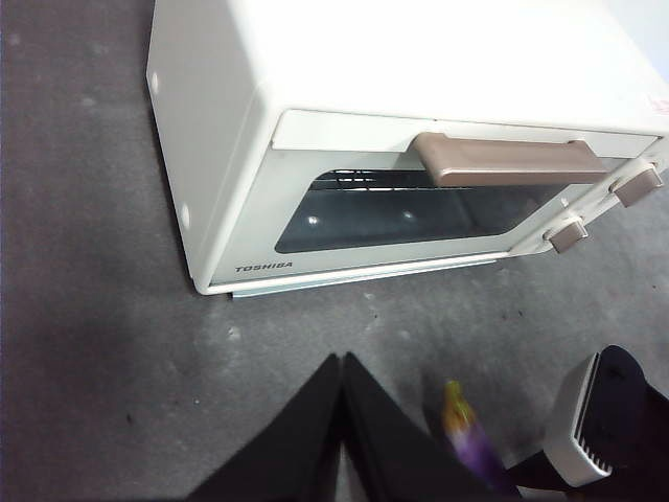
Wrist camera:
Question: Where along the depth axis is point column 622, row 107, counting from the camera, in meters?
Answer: Close to 0.315 m.

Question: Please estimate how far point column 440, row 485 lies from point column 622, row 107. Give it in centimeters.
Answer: 32.8 cm

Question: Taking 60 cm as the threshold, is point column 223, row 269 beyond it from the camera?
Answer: No

